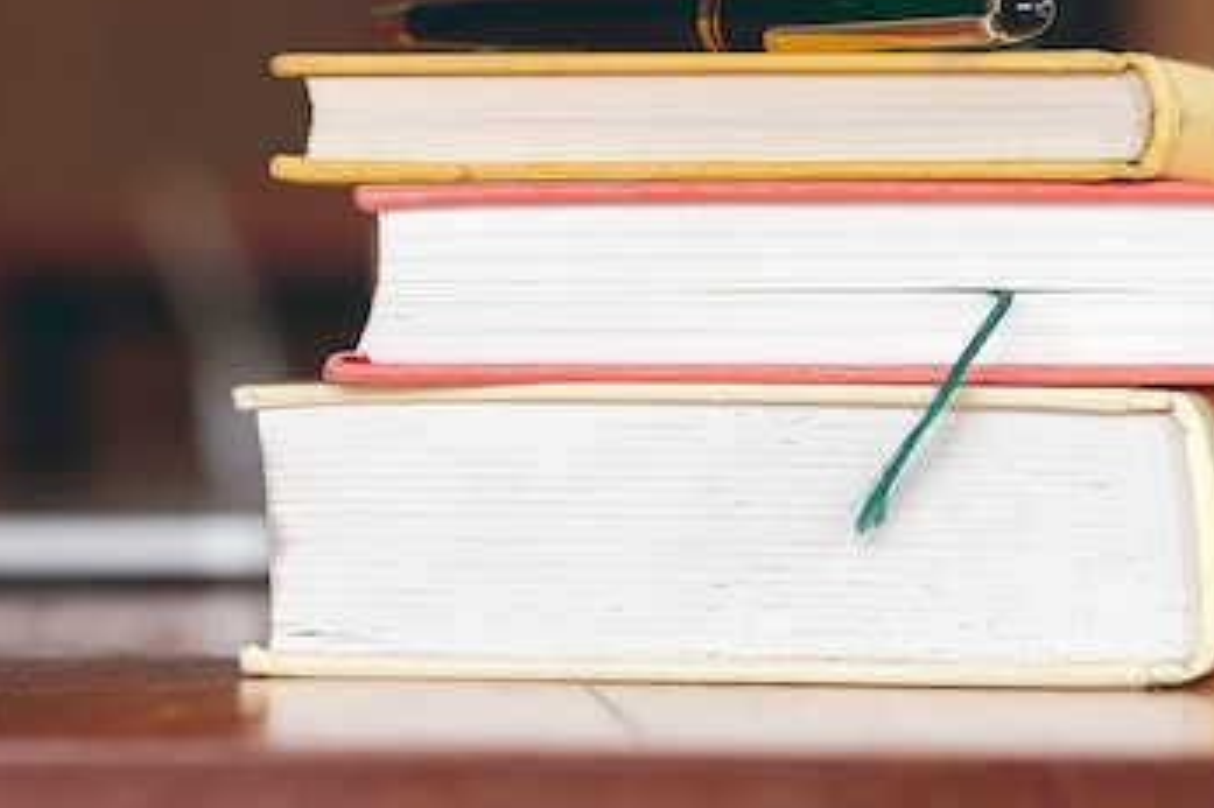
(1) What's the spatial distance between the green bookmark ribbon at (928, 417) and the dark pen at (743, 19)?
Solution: The direct distance between the green bookmark ribbon at (928, 417) and the dark pen at (743, 19) works out to 88mm.
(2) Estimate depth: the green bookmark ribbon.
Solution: Relative to the camera, the green bookmark ribbon sits at a depth of 705mm.
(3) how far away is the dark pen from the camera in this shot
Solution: The dark pen has a depth from the camera of 741mm.
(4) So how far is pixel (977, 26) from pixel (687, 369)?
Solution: The real-world distance between pixel (977, 26) and pixel (687, 369) is approximately 84mm.
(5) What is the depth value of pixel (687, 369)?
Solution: In camera coordinates, pixel (687, 369) has a depth of 720mm.
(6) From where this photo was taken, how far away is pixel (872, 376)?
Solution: The depth of pixel (872, 376) is 714mm.
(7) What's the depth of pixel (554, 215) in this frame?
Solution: Looking through the camera, pixel (554, 215) is about 732mm away.
